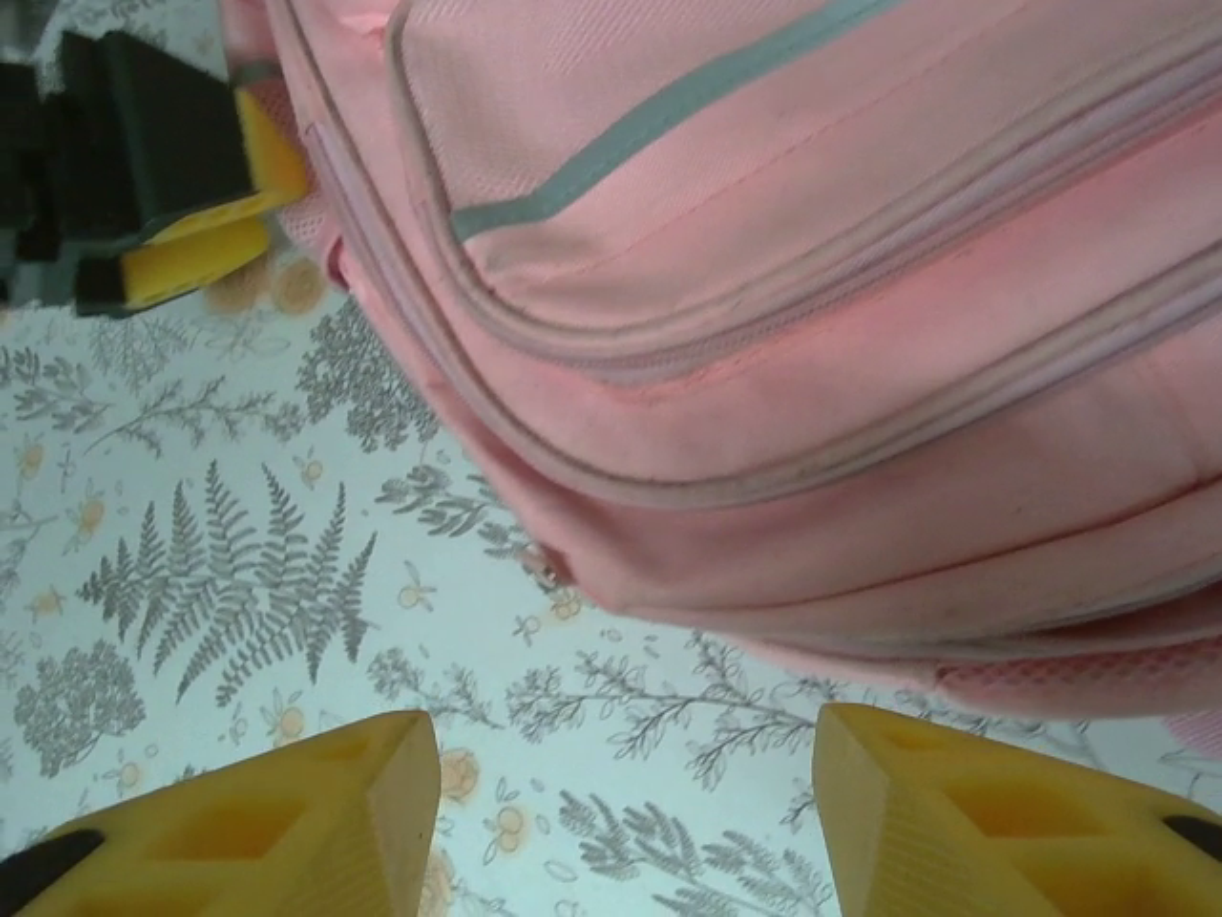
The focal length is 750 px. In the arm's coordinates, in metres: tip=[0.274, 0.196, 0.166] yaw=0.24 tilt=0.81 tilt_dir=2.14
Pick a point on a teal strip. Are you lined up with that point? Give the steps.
Teal strip: pixel (596, 170)
Spot straight below the gripper: (780, 715)
Error right in the image ≈ -0.015 m
Error up in the image ≈ 0.115 m
Image right, in the arm's axes = (cos(yaw), sin(yaw)) = (cos(0.24), sin(0.24)) = (0.971, 0.238)
Image up, in the arm's axes = (-sin(yaw), cos(yaw)) = (-0.238, 0.971)
Move = error right * image right + error up * image up = -0.015 * (0.971, 0.238) + 0.115 * (-0.238, 0.971) = (-0.042, 0.108) m
New position = tip + move = (0.274, 0.196) + (-0.042, 0.108) = (0.232, 0.304) m
Distance to move = sqrt((-0.042)^2 + 0.108^2) = 0.116 m
Lined up (within 0.02 m)? 0.116 >= 0.02, so no
